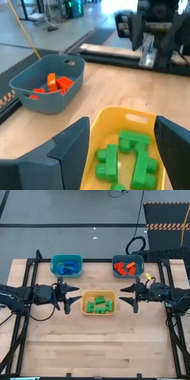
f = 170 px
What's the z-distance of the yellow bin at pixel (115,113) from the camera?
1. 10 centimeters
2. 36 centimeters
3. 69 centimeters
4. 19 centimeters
2.
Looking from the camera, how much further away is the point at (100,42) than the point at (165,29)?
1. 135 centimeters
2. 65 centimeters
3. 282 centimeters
3.
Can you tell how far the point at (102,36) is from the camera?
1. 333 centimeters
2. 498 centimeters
1.
